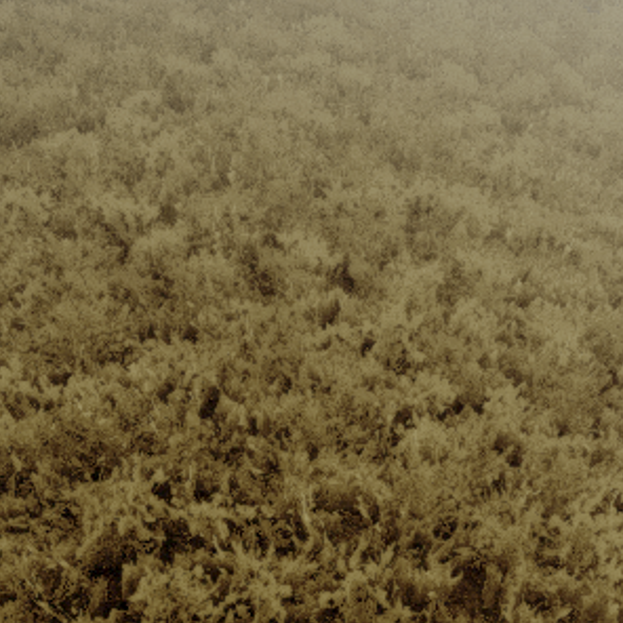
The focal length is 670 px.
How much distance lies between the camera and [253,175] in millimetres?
7970

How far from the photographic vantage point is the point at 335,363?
5.25m

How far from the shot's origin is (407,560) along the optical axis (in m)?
4.14

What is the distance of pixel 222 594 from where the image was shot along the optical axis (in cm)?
437

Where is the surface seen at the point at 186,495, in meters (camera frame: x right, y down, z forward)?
(-0.81, 1.27, 4.78)

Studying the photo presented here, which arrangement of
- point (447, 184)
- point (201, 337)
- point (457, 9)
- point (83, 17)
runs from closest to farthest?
point (201, 337), point (447, 184), point (83, 17), point (457, 9)

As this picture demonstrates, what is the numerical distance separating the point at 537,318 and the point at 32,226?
4.89 m

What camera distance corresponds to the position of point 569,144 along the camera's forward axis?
8.93 metres

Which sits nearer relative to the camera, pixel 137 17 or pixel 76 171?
pixel 76 171

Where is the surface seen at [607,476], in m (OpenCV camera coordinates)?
(2.15, 1.21, 4.53)

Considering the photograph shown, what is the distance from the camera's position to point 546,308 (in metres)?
6.35

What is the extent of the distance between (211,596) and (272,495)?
71 centimetres

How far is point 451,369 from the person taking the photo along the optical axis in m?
5.70

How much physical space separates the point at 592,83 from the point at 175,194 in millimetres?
7407

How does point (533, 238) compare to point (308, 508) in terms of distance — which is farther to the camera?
point (533, 238)

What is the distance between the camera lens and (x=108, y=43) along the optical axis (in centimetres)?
1037

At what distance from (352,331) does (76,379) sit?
2.17 m

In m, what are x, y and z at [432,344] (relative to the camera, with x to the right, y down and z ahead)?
(1.06, 0.29, 5.65)

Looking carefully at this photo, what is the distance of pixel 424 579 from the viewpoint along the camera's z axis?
4169 mm

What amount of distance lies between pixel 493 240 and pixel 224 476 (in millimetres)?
3864

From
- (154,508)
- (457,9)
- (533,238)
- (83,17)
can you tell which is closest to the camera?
(154,508)

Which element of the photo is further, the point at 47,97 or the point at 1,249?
the point at 47,97

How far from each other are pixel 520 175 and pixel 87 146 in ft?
16.1
